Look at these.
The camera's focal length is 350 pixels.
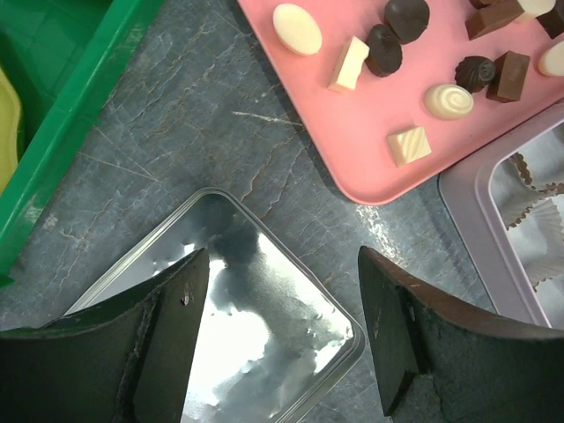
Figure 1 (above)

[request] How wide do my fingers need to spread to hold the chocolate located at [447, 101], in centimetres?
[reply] Looks like 3.7 centimetres.
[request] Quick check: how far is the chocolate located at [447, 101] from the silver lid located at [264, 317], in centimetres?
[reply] 22.0 centimetres
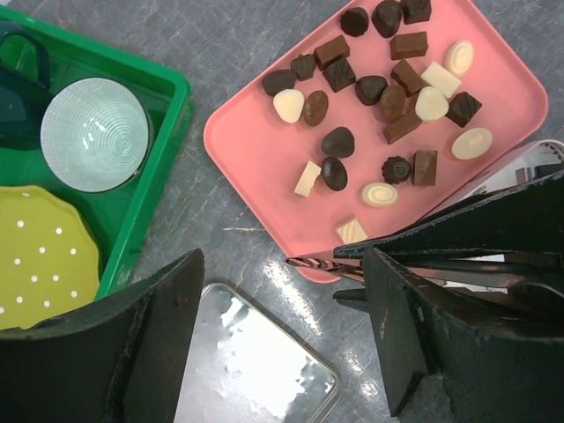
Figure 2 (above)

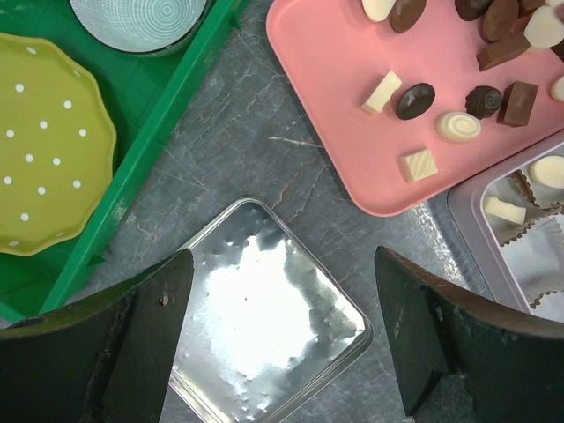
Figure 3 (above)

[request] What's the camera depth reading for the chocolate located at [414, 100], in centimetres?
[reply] Estimated at 29.2 centimetres.
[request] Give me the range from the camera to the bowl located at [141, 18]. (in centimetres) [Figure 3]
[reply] It's 29.5 centimetres away.
